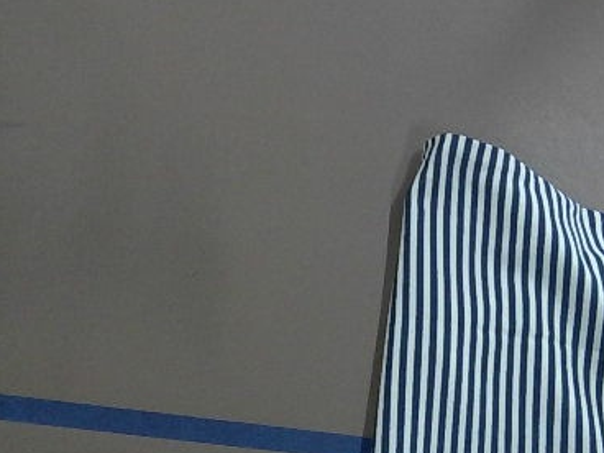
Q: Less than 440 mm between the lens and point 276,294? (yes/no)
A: Yes
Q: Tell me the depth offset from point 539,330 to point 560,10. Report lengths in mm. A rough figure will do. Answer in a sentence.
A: The extra depth of point 560,10 over point 539,330 is 58 mm.
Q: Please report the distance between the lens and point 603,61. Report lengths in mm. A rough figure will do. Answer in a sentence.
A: In camera coordinates, point 603,61 has a depth of 390 mm.
